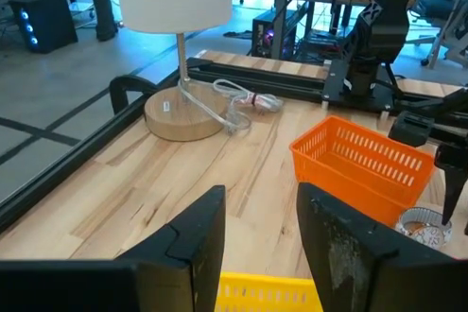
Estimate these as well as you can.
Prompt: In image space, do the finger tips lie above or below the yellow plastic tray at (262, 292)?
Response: above

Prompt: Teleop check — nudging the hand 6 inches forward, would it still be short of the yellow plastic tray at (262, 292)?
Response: no

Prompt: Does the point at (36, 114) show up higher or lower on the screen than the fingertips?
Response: higher

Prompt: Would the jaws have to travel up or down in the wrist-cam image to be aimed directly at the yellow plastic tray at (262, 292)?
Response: down

